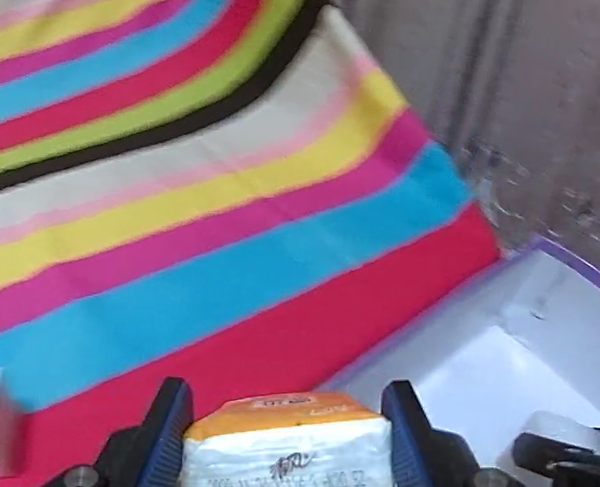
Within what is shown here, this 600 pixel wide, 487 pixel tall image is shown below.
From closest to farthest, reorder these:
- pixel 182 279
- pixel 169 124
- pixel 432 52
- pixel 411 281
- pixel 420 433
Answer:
pixel 420 433
pixel 182 279
pixel 411 281
pixel 169 124
pixel 432 52

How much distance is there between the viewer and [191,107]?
19.93 inches

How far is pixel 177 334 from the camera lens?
0.274 metres

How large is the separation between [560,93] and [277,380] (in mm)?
913

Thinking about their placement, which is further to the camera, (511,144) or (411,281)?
(511,144)

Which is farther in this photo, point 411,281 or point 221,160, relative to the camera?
point 221,160

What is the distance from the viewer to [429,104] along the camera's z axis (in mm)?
1043

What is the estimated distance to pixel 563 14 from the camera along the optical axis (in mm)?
778

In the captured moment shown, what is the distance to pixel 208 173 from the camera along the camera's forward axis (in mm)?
423

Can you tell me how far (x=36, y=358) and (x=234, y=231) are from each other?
0.174 meters

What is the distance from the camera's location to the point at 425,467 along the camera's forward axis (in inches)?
3.28

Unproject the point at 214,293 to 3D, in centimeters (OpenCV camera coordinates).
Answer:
(-5.5, 3.2, 30.6)

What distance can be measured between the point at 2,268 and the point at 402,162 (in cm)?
35.5

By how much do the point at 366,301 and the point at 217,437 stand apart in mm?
229

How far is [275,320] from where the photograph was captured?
0.296m

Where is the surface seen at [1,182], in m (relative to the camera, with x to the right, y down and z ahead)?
(-0.272, -0.059, 0.375)

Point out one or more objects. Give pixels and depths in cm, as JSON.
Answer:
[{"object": "tissue pack", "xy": [287, 454], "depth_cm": 10.0}, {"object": "striped worktop", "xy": [143, 254], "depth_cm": 32.5}]

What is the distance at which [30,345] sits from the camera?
0.248 m
